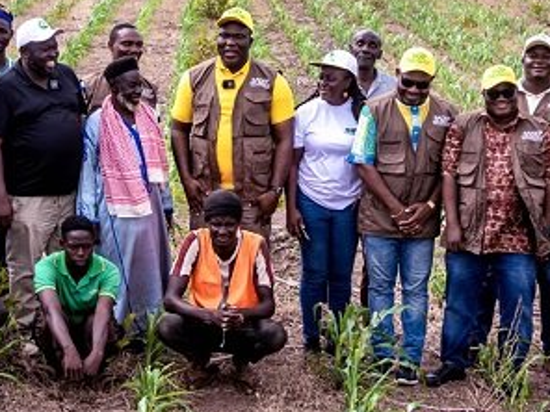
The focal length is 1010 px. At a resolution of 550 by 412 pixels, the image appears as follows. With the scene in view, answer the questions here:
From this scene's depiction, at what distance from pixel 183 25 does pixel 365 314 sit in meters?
10.9

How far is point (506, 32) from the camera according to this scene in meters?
17.0

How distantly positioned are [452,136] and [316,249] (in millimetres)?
878

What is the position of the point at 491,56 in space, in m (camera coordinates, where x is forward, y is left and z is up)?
(13.88, -2.91, 2.02)

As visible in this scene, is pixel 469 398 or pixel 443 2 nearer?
pixel 469 398

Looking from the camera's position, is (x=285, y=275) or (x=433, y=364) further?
(x=285, y=275)

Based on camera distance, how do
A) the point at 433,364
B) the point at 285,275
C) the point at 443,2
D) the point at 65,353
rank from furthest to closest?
the point at 443,2
the point at 285,275
the point at 433,364
the point at 65,353

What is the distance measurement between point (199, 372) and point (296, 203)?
3.20 feet

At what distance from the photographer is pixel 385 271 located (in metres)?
5.11

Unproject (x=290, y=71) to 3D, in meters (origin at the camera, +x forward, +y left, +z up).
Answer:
(12.54, -0.19, 1.67)

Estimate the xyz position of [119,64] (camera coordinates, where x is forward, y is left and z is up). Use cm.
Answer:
(476, 74, 68)

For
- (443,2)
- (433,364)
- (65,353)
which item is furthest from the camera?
(443,2)

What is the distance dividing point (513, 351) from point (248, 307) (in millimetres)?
1364

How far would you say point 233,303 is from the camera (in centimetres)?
482

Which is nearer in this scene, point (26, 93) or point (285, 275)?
point (26, 93)

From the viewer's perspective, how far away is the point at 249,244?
190 inches

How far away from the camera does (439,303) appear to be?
644 centimetres

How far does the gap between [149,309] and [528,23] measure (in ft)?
48.5

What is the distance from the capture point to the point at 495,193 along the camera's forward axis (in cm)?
487

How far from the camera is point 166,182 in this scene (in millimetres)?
5206

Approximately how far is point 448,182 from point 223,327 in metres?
1.27

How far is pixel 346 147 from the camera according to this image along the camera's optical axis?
16.4 feet

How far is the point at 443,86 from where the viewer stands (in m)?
11.3
